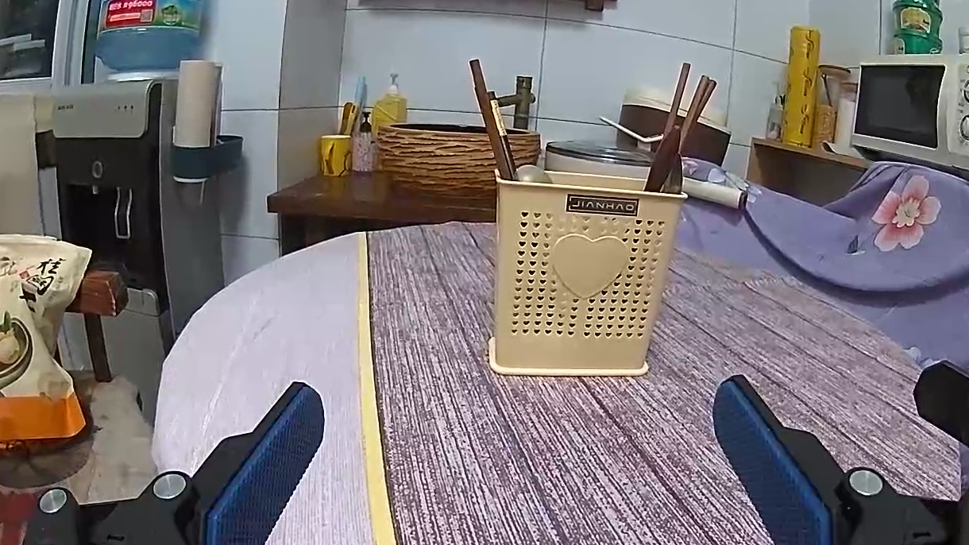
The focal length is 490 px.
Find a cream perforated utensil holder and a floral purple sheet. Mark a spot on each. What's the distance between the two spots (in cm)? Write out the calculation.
Cream perforated utensil holder: at (584, 273), depth ~ 36.2 cm
Floral purple sheet: at (918, 233), depth ~ 67.0 cm
Gap across the image ~ 67.9 cm
Depth gap = 67.0 - 36.2 = 30.8 cm
Straight-line distance = sqrt(gap across the image**2 + depth gap**2) = sqrt(67.9**2 + 30.8**2) = 74.6 cm
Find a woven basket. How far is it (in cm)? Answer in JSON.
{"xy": [457, 154], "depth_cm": 98.0}
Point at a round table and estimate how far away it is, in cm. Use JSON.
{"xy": [561, 504], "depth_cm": 24.6}
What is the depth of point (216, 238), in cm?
101.2
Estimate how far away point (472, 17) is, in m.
1.304
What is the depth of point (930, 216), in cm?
65.7
